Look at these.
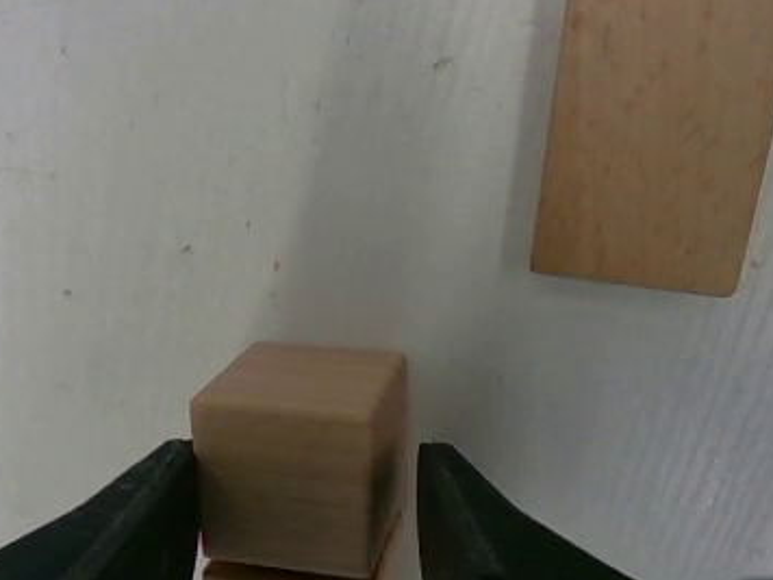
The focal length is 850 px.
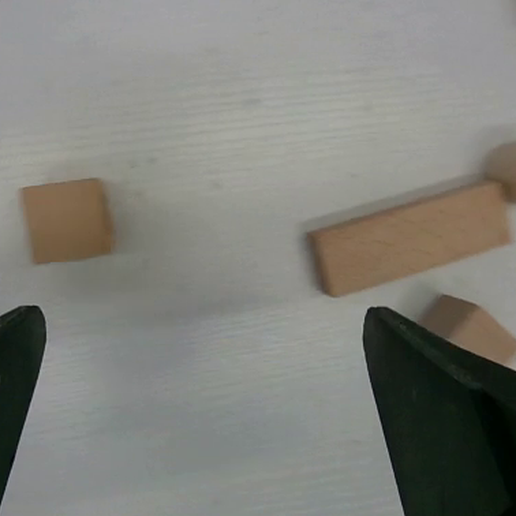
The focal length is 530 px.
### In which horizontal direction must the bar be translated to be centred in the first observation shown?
left

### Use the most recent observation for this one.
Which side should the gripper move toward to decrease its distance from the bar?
right

